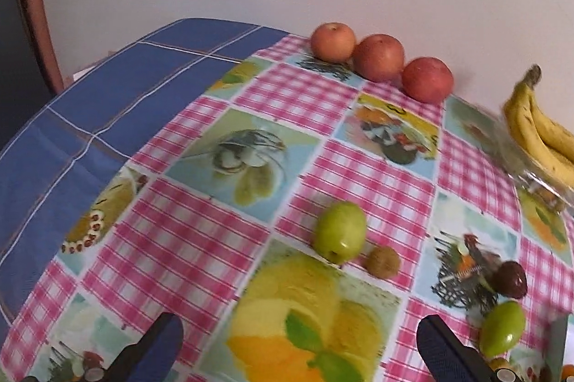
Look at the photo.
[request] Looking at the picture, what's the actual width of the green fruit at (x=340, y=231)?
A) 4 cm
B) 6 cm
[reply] A
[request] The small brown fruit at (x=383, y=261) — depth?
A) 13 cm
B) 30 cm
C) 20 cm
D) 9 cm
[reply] C
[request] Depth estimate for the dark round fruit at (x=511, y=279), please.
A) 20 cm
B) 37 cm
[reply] A
